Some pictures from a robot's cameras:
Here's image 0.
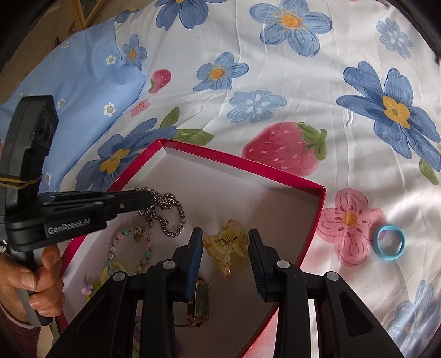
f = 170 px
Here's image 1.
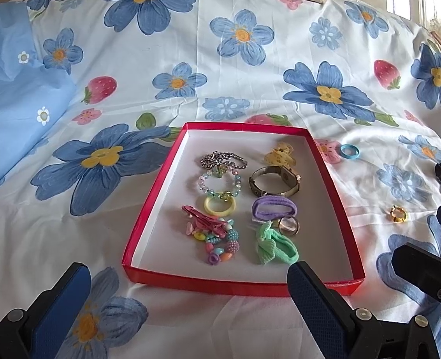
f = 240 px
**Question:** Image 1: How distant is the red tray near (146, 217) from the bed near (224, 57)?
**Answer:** 53.5 centimetres

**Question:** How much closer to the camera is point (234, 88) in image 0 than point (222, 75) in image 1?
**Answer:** 29.5 centimetres

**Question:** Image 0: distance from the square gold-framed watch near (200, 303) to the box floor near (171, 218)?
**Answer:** 9.1 centimetres

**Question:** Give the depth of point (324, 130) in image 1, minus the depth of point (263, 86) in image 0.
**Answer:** 15.3 centimetres

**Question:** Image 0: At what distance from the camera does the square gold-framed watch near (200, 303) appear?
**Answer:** 10.0 centimetres

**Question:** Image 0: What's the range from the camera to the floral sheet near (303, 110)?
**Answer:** 24.3 centimetres

